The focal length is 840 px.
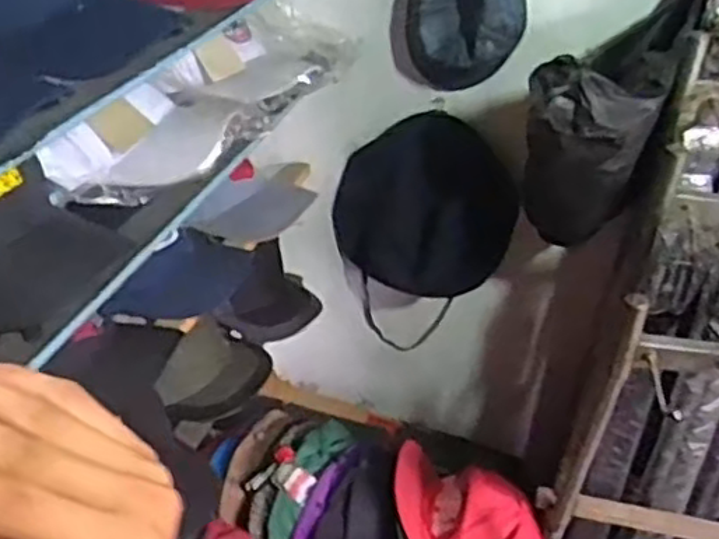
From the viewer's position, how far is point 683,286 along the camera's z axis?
0.878m

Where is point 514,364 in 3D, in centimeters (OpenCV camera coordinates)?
(25.1, 15.5, 137.4)

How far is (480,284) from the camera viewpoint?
129.2 cm

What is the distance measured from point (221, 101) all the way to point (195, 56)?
0.064 m

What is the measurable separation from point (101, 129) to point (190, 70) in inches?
8.15

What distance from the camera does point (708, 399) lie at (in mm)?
926

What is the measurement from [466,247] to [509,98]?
0.728ft

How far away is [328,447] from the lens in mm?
1179

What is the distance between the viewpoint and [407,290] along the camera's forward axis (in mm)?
1309

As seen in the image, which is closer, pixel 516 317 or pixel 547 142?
pixel 547 142

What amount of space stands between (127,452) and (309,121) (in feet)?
3.249

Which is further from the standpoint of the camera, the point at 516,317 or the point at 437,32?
the point at 516,317

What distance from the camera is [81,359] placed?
886 mm

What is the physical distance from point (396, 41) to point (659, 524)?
0.707 m

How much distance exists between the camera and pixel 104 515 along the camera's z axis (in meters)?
0.272

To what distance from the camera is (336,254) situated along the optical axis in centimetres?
134.8

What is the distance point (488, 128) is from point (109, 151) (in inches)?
22.57

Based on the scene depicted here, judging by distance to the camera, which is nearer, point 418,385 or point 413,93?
point 413,93

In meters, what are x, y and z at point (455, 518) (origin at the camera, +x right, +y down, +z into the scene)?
(0.130, 0.339, 1.144)

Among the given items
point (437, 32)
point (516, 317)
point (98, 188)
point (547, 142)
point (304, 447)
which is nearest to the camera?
point (98, 188)

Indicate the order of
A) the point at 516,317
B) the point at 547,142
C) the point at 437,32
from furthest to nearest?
the point at 516,317 → the point at 437,32 → the point at 547,142

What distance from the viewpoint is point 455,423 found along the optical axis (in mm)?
1457

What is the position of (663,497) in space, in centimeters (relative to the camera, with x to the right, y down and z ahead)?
(37.0, 27.8, 103.3)
